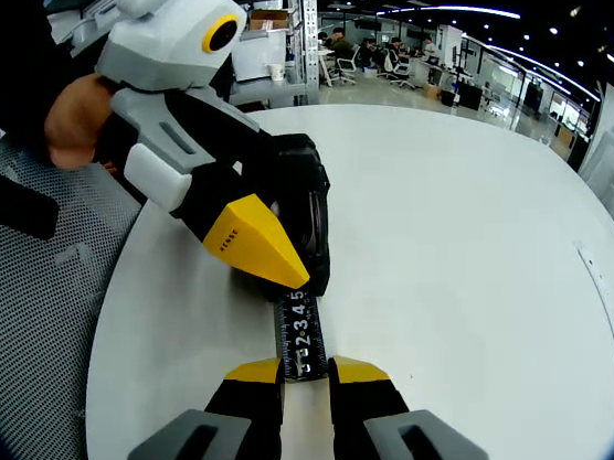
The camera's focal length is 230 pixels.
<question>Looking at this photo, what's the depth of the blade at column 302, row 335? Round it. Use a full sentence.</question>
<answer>The depth of the blade at column 302, row 335 is 12 centimeters.</answer>
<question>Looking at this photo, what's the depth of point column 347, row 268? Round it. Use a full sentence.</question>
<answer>The depth of point column 347, row 268 is 17 centimeters.</answer>
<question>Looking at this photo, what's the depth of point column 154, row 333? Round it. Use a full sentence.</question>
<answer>The depth of point column 154, row 333 is 13 centimeters.</answer>
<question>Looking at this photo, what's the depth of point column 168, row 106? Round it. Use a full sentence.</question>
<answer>The depth of point column 168, row 106 is 10 centimeters.</answer>
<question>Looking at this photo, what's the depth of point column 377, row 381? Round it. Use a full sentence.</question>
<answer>The depth of point column 377, row 381 is 8 centimeters.</answer>
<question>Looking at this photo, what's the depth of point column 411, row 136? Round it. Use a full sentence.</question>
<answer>The depth of point column 411, row 136 is 34 centimeters.</answer>
